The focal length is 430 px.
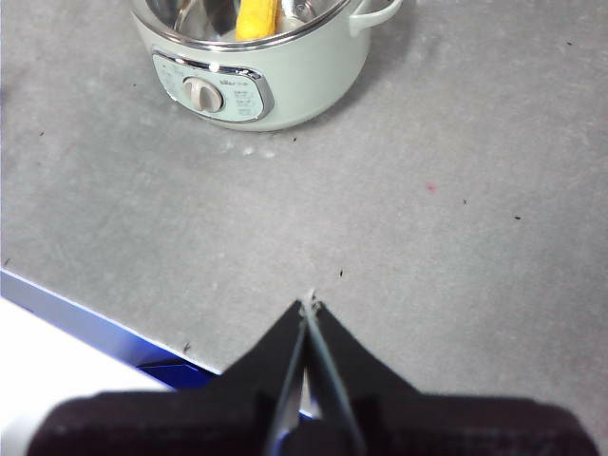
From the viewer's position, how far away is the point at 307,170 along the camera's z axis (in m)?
0.47

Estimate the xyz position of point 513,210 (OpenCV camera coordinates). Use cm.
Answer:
(20.4, -1.6, 43.5)

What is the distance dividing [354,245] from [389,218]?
0.153 ft

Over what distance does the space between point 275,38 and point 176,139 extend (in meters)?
0.19

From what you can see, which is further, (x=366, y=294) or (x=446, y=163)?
(x=446, y=163)

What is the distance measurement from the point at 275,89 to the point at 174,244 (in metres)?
0.19

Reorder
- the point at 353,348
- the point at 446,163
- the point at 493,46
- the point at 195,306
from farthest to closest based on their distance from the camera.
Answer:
the point at 493,46, the point at 446,163, the point at 195,306, the point at 353,348

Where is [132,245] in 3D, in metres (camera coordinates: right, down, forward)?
(-0.185, 0.020, 0.444)

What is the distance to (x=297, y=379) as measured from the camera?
0.358 ft

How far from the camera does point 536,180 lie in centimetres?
44.6

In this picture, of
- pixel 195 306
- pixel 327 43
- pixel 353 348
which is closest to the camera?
pixel 353 348

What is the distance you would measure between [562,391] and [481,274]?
11.9 cm

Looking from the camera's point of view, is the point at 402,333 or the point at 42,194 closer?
the point at 402,333

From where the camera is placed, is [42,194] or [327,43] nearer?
[327,43]

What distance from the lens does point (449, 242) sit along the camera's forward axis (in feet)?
1.40

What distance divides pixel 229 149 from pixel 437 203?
235mm

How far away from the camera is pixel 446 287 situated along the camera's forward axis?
409 mm

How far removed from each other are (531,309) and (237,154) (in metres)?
0.34

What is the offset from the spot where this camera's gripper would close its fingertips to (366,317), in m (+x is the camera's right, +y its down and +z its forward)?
(0.051, 0.060, 0.270)

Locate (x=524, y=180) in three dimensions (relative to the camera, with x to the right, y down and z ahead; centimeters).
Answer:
(22.1, -4.7, 44.6)

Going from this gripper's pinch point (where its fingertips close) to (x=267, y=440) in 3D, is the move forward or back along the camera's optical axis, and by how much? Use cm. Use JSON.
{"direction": "back", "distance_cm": 6.5}

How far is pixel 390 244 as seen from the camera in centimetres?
42.9

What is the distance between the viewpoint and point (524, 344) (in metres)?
0.39

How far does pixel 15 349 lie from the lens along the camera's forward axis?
411 mm

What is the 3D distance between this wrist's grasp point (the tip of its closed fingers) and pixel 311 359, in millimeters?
24

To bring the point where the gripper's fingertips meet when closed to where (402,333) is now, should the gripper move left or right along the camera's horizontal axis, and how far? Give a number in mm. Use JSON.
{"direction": "right", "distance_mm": 84}

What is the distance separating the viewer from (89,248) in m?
0.45
